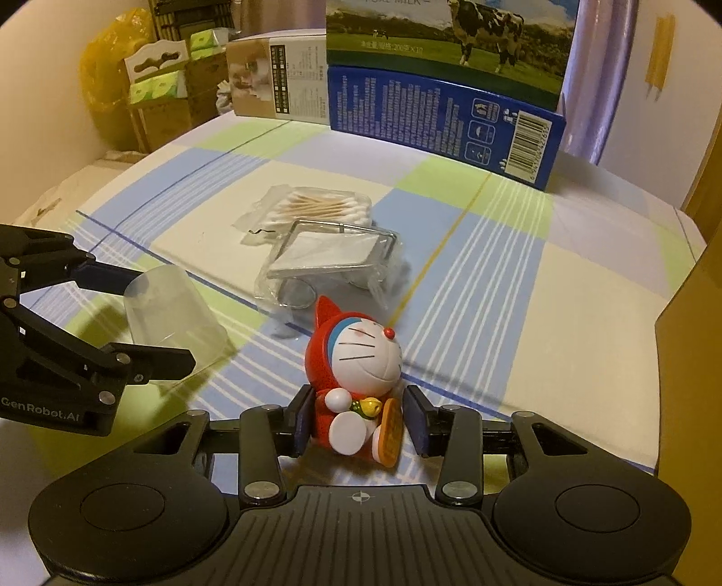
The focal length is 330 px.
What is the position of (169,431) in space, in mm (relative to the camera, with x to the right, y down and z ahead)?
(-50, 32, 76)

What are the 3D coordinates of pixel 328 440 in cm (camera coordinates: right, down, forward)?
(-1.1, 4.5, 11.3)

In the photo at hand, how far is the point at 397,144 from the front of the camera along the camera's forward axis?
36.9cm

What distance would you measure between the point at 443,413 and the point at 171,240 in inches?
10.17

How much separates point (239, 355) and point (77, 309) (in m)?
0.162

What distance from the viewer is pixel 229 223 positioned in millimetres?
265

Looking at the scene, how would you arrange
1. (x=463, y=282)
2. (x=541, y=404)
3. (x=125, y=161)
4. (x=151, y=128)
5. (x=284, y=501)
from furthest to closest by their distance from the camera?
(x=125, y=161) → (x=151, y=128) → (x=463, y=282) → (x=541, y=404) → (x=284, y=501)

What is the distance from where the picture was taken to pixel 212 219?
270 millimetres

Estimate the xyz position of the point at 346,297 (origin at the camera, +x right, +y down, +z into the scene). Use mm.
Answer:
(-7, -9, 204)

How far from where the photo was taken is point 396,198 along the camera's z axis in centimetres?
28.9

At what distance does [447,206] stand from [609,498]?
0.272 metres

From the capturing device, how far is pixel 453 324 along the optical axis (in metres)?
0.199

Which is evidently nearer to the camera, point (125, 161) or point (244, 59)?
point (244, 59)

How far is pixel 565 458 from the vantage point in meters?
0.061

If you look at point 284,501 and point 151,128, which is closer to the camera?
point 284,501

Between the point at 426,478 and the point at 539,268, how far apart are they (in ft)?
0.589

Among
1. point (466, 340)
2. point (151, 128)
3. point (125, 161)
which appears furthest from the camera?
point (125, 161)

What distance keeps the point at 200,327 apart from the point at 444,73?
332 mm

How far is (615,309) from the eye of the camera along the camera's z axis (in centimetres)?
20.8

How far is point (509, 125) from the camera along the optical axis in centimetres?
28.4

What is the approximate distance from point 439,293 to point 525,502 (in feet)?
0.568

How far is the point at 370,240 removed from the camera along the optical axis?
0.195 metres

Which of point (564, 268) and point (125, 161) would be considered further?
point (125, 161)
